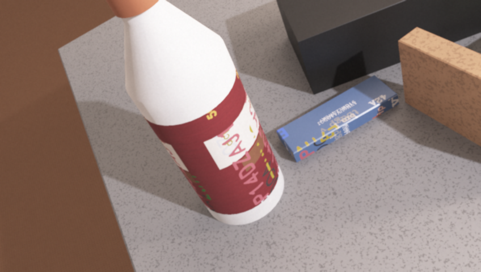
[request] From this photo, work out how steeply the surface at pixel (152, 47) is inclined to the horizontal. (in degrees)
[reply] 62
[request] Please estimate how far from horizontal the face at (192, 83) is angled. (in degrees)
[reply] 62
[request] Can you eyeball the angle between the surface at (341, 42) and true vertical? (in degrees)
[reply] 0
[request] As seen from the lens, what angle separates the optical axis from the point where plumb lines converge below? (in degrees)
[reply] 47
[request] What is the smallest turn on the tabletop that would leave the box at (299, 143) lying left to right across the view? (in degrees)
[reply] 23
